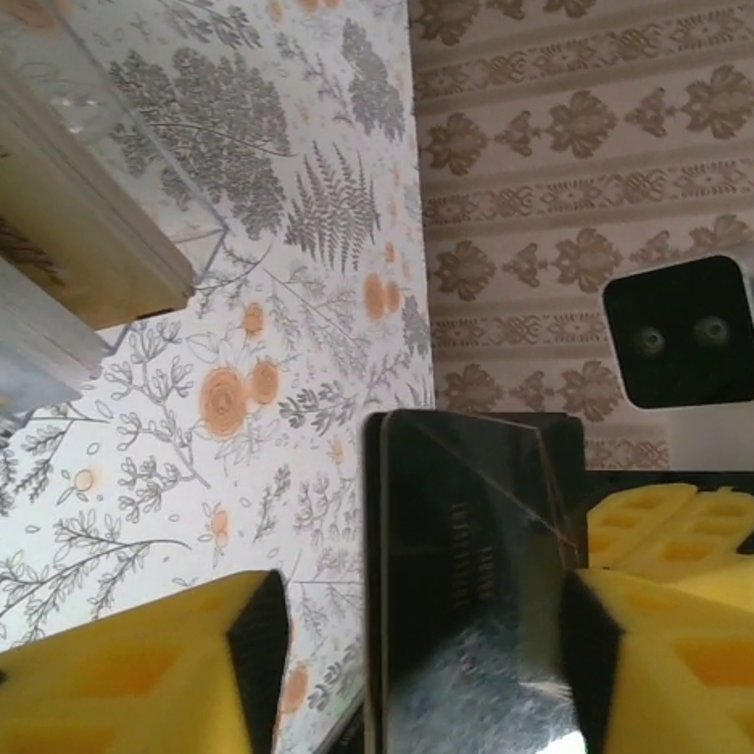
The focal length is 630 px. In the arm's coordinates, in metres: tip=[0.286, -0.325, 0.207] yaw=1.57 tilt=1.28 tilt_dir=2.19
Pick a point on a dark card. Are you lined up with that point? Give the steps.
Dark card: at (472, 609)
Spot straight below the gripper: (425, 598)
Error right in the image ≈ -0.001 m
Error up in the image ≈ -0.001 m
Image right, in the arm's axes = (cos(yaw), sin(yaw)) = (cos(1.57), sin(1.57)) = (0.001, 1.000)
Image up, in the arm's axes = (-sin(yaw), cos(yaw)) = (-1.000, 0.001)
Move = error right × image right + error up × image up = -0.001 × (0.001, 1.000) + (-0.001) × (-1.000, 0.001) = (0.001, -0.001) m
Target = tip + move = (0.286, -0.325) + (0.001, -0.001) = (0.287, -0.326) m
Distance to move = √(0.001² + (-0.001)²) = 0.001 m
Lined up (within 0.02 m)? 0.001 < 0.02, so yes
